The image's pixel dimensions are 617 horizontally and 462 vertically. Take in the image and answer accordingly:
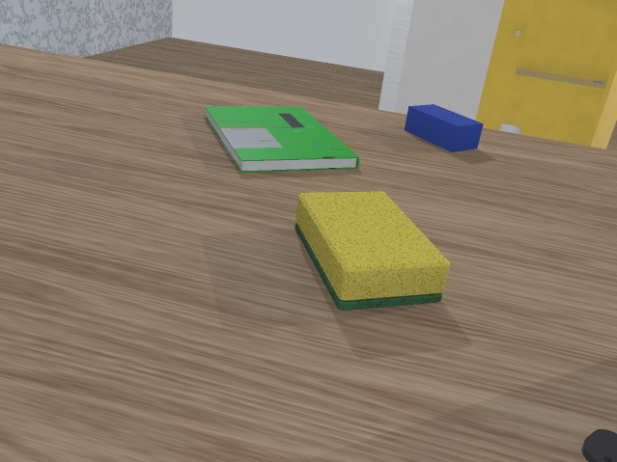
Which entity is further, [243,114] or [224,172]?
[243,114]

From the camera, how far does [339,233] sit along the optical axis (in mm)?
356

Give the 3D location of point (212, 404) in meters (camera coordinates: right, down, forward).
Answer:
(-0.043, 0.079, 0.258)

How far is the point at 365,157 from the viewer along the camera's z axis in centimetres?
57.8

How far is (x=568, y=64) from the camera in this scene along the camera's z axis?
2.10 metres

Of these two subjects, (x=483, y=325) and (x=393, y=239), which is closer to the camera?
(x=483, y=325)

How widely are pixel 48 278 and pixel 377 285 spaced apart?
0.630 feet

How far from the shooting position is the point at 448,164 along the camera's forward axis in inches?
23.12

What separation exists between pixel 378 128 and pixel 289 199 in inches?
9.84

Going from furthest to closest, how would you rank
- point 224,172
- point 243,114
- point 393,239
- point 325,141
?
point 243,114 > point 325,141 > point 224,172 > point 393,239

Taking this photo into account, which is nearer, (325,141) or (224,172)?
(224,172)

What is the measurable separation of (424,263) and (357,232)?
4.9 centimetres

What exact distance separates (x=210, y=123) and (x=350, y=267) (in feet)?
1.16

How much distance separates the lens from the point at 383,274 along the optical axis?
12.91 inches

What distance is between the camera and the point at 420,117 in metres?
0.65

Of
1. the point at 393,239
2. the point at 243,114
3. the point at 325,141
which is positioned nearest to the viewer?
the point at 393,239

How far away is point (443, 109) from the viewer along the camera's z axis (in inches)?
26.44

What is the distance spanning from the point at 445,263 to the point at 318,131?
0.30 meters

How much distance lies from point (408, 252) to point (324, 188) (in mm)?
166

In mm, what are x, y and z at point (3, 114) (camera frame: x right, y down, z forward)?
(-309, -118, 579)

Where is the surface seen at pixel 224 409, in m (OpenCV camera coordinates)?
(-0.038, 0.081, 0.256)

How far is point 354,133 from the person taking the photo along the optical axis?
64.8 centimetres

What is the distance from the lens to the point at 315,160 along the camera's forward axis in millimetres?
529
